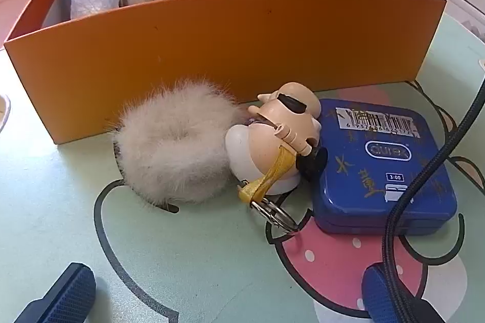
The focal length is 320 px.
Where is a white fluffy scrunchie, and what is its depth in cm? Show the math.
Pixel: (167, 145)
Edges: (118, 164), (227, 131)
Apparent span = √((227 − 118)² + (164 − 131)²) = 114 px
Actual span ≈ 4.6 cm
Distance from the camera = focal length × actual span ÷ apparent span = 320 × 4.6 ÷ 114 = 12.9 cm
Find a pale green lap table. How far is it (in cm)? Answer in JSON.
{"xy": [25, 237], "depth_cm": 12.2}
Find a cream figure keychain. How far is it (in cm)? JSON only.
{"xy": [275, 145], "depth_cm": 11.3}
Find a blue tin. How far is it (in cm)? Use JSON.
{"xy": [383, 166], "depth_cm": 11.9}
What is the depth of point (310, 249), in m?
0.121
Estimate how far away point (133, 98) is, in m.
0.147
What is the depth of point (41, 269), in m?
0.114
